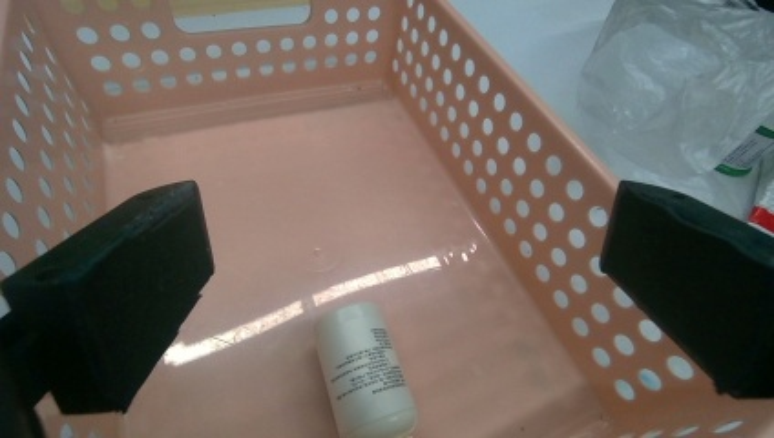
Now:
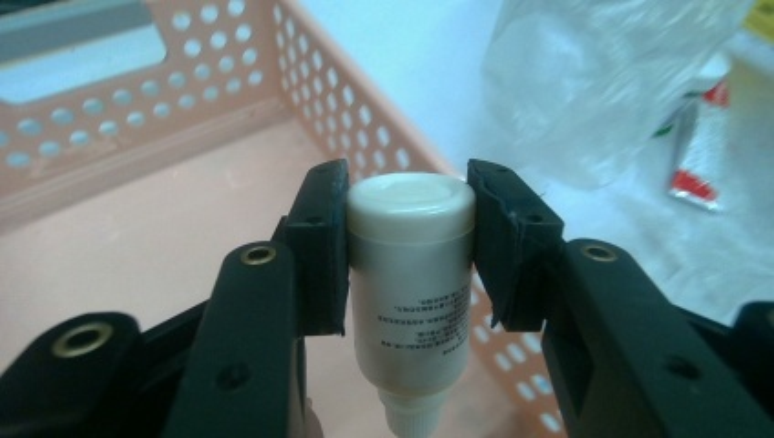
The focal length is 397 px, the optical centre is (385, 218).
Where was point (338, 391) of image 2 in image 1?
[415, 330]
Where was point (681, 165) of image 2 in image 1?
[760, 203]
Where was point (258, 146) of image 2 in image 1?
[361, 115]
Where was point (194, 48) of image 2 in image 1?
[332, 16]
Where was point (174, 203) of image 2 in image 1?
[283, 145]
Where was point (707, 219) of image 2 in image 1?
out of view
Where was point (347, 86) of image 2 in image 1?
[469, 59]
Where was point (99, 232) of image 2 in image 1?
[217, 156]
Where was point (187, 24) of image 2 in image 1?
out of view
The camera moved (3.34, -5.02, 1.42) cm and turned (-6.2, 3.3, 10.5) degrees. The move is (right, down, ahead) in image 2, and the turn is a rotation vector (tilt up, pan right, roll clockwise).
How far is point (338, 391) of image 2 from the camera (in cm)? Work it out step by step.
In image 1: (415, 330)
Lens distortion: small
Without the rotation = (415, 330) rotated by (6.2, -3.3, -10.5) degrees = (407, 280)
Disparity in y = 280 - 391 = -111 px
Pixels from centre = 280 - 218 = 62 px
Depth = (focal length * move down - pixels from centre * move ahead) / disparity = (397 * (-5.02) - 62 * 1.42) / (-111) = (-1992.94 - 88.04) / (-111) = -2080.98 / (-111) = 18.7 cm
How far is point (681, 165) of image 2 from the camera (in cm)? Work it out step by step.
In image 1: (760, 203)
Lens distortion: small
Without the rotation = (760, 203) rotated by (6.2, -3.3, -10.5) degrees = (713, 97)
Disparity in y = 97 - 165 = -68 px
Pixels from centre = 97 - 218 = -121 px
Depth = (focal length * move down - pixels from centre * move ahead) / disparity = (397 * (-5.02) - (-121) * 1.42) / (-68) = (-1992.94 - (-171.82)) / (-68) = -1821.12 / (-68) = 26.8 cm
